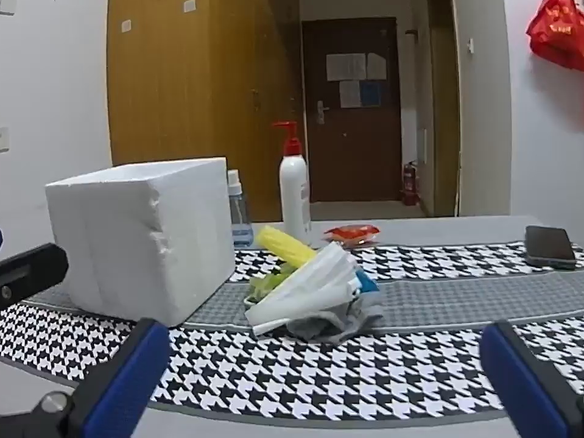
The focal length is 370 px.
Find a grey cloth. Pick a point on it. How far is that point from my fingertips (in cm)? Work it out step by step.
Where the fingertips would meet: pixel (326, 317), depth ≈ 12.9 cm
Grey cloth: pixel (344, 321), depth ≈ 33.9 cm
Ahead = object depth - fingertip depth = 33.9 - 12.9 = 21.0 cm
Right of the fingertips ≈ 1.9 cm
Down from the fingertips ≈ 6.3 cm
Distance = √(ahead² + right² + down²) = √(21.0² + 1.9² + 6.3²) = 22.0 cm
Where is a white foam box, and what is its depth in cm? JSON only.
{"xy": [145, 233], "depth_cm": 33.4}
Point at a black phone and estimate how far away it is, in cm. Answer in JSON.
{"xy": [547, 243], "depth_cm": 50.0}
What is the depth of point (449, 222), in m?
0.689
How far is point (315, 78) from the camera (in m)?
3.913
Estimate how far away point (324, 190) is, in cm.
421.1
